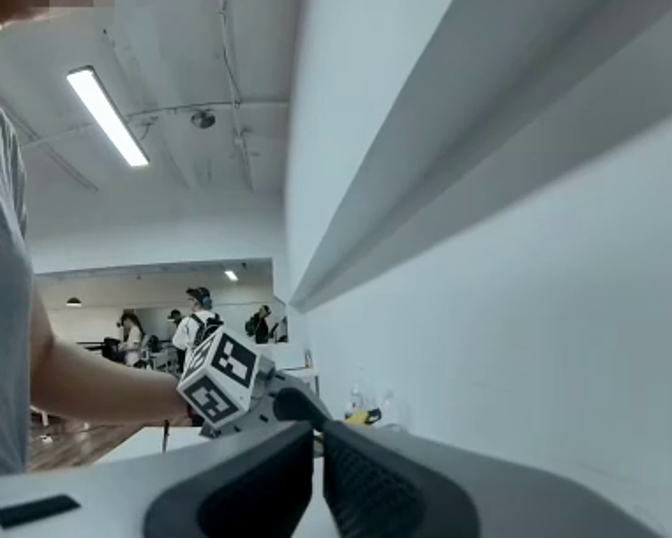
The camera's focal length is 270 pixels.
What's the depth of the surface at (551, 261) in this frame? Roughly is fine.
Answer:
~11in
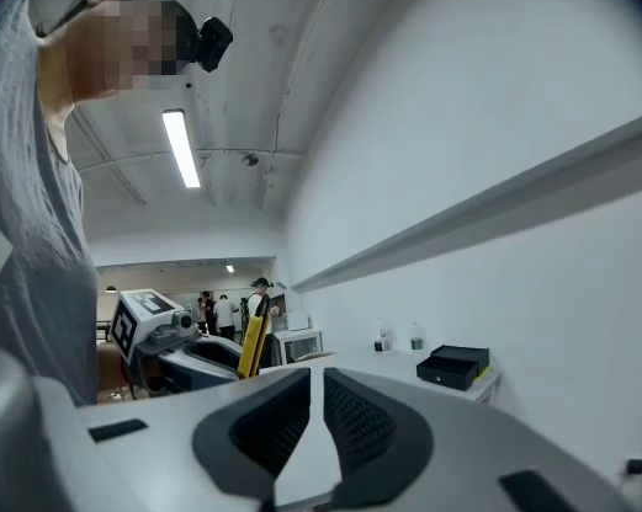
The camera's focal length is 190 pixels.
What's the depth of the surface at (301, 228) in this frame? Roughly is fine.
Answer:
~93in
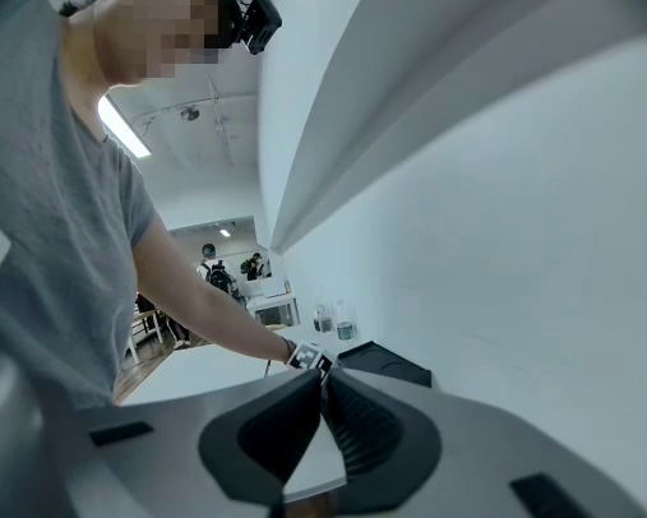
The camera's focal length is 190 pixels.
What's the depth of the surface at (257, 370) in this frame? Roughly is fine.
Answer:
~25in
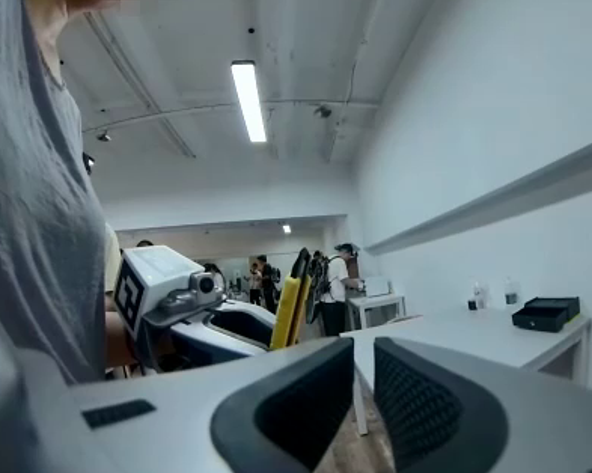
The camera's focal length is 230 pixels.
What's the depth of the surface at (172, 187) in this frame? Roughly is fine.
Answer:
~136in
